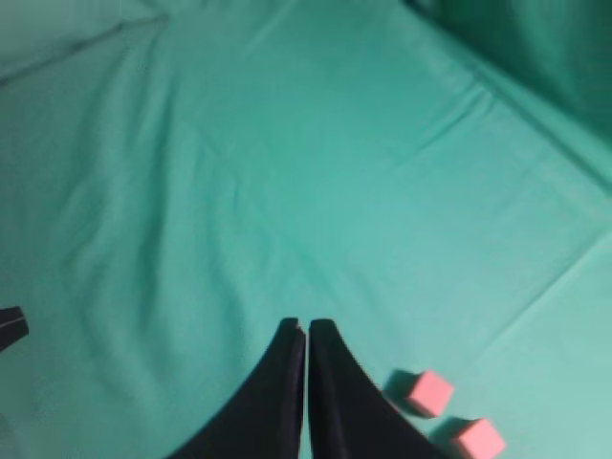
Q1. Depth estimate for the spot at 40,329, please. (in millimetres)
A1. 490 millimetres.

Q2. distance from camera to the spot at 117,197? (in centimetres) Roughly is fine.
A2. 57 centimetres.

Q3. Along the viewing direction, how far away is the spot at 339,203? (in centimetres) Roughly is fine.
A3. 57 centimetres.

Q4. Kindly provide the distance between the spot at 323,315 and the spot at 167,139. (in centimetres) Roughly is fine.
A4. 31 centimetres.

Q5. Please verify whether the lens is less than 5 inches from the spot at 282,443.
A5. Yes.

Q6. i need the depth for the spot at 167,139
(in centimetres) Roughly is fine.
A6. 61 centimetres.

